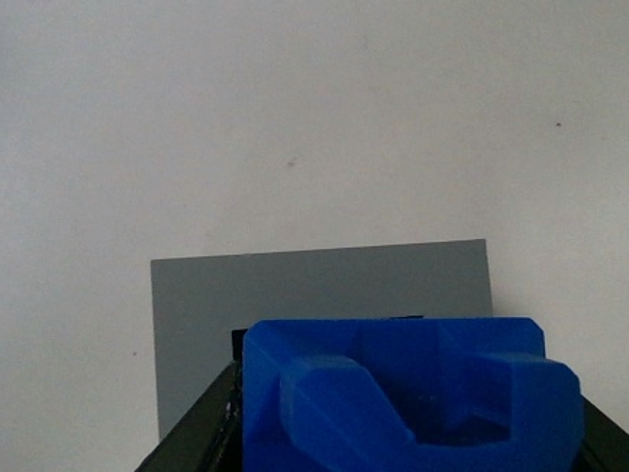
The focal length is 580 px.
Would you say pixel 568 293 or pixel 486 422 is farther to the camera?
pixel 568 293

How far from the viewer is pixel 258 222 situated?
0.234 meters

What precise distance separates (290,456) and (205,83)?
202 mm

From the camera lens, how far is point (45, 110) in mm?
239

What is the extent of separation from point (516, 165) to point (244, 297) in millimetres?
161

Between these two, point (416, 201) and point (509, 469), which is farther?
point (416, 201)

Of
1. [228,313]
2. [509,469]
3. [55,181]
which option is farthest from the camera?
[55,181]

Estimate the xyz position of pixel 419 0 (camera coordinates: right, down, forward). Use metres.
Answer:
(0.047, -0.106, 0.261)

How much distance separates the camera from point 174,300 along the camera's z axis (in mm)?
134

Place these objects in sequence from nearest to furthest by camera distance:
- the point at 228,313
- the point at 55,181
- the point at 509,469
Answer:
the point at 509,469, the point at 228,313, the point at 55,181

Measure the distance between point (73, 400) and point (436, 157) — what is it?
0.176 metres

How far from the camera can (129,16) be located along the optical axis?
249 millimetres

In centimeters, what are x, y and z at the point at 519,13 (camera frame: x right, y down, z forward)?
(9.4, -10.2, 26.4)

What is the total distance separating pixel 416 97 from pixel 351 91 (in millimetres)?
29

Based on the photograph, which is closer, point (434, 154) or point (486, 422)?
point (486, 422)

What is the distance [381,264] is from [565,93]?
0.169m

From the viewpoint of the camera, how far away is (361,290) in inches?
5.42

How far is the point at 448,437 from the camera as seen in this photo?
0.252ft

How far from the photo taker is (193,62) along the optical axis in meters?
0.247

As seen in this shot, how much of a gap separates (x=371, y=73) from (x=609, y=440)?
8.01 inches

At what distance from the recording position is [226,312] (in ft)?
0.441

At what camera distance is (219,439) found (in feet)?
0.247

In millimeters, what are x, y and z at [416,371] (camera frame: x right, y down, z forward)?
(14, 19, 79)
